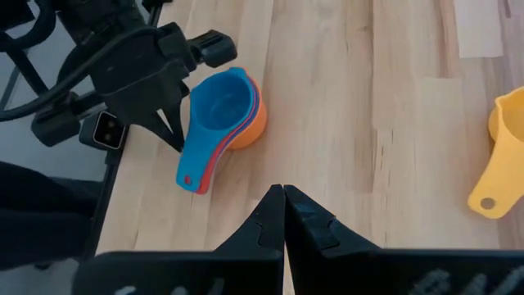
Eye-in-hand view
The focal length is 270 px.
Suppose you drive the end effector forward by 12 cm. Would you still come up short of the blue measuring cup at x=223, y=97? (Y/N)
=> Y
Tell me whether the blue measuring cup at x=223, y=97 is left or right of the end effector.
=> left
